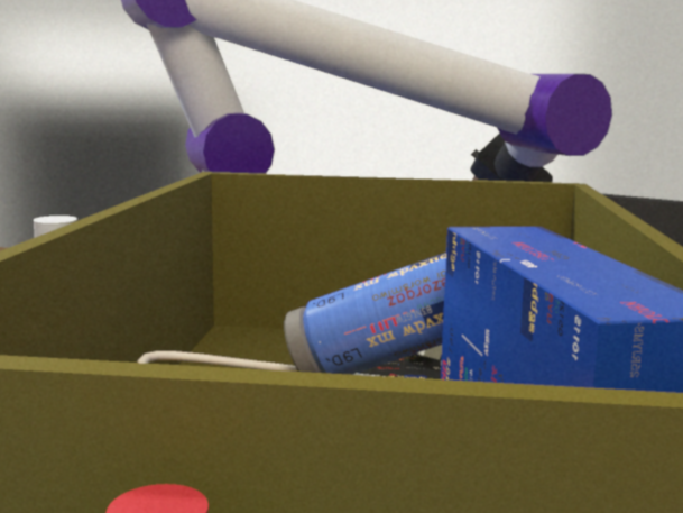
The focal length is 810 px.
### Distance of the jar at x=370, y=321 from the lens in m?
about 0.559 meters

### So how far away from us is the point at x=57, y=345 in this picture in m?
about 0.508 meters

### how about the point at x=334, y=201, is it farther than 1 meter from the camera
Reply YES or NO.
NO

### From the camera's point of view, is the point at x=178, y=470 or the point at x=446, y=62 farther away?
the point at x=446, y=62

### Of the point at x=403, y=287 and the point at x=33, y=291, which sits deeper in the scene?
the point at x=403, y=287

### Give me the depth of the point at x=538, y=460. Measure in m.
about 0.262 meters

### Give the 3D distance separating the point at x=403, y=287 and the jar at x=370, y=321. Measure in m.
about 0.032 meters

